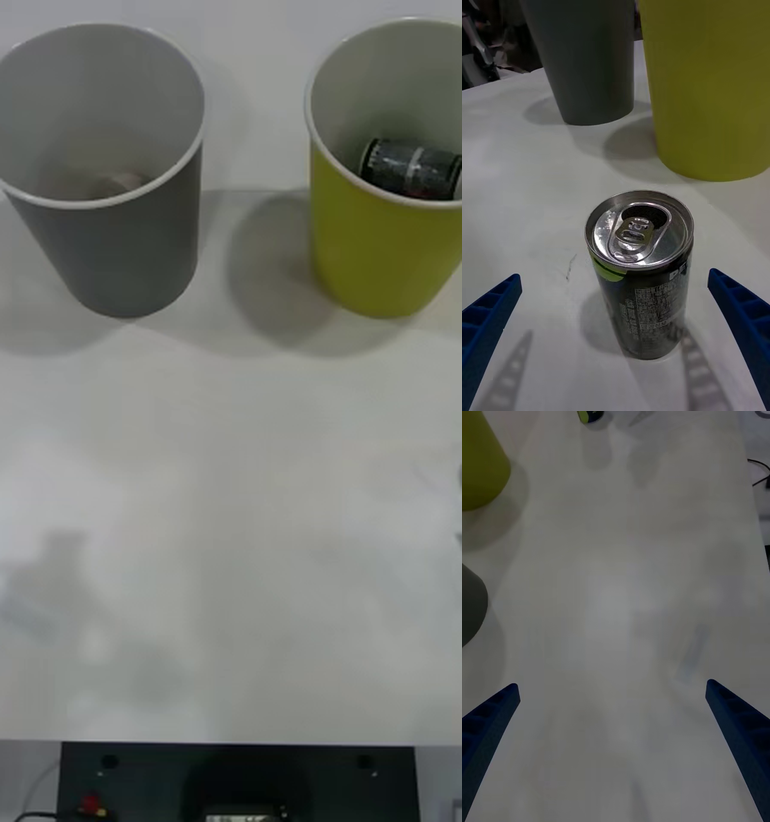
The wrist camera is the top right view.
<question>What would you say the width of the can at pixel column 640, row 275 is, in centimeters? Reply in plain English.</question>
<answer>My estimate is 4.7 centimeters.</answer>
